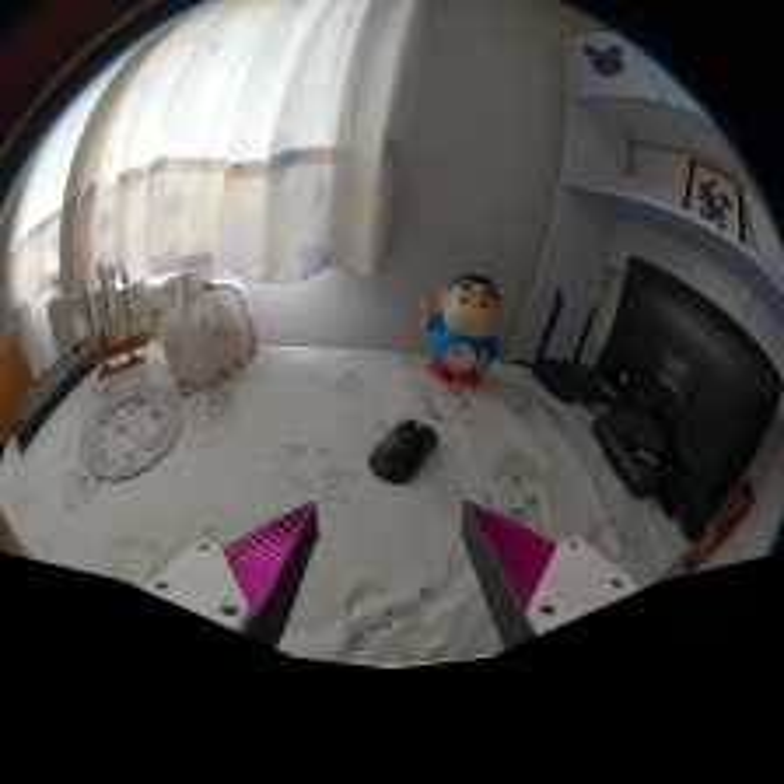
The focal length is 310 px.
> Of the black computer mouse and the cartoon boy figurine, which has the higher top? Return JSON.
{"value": "cartoon boy figurine"}
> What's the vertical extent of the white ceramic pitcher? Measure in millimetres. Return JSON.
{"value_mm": 162}
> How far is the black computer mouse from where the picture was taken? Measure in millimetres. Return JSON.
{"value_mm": 412}
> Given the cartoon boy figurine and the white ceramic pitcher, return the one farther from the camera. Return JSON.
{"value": "cartoon boy figurine"}
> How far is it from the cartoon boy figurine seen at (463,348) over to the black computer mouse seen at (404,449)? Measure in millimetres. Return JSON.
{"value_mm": 250}
